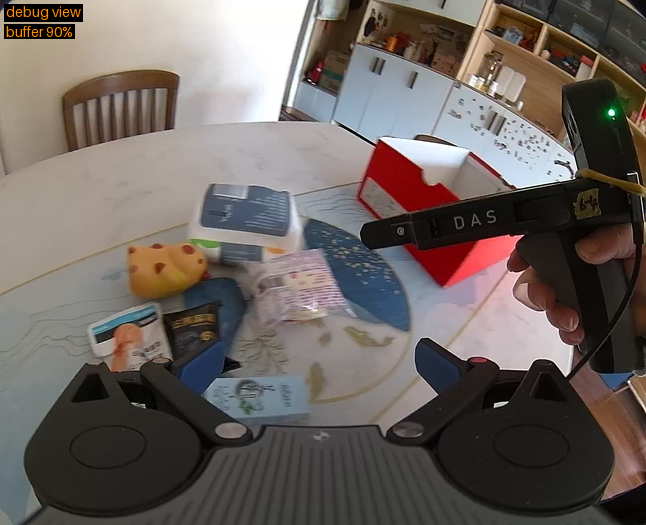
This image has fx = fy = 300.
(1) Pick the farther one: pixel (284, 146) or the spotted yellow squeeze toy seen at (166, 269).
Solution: Pixel (284, 146).
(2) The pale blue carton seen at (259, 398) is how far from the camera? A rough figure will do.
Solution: 19 cm.
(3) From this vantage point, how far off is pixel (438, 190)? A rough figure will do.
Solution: 34 cm.
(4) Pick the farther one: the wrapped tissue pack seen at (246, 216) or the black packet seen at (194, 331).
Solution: The wrapped tissue pack.
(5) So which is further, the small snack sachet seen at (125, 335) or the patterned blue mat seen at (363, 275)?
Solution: The patterned blue mat.
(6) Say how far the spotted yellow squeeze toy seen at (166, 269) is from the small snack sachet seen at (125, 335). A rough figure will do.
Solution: 7 cm.
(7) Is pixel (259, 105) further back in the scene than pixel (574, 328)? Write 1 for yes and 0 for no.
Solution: 1
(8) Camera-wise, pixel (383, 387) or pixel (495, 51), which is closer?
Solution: Pixel (383, 387).
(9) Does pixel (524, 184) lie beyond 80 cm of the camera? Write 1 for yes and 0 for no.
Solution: 1
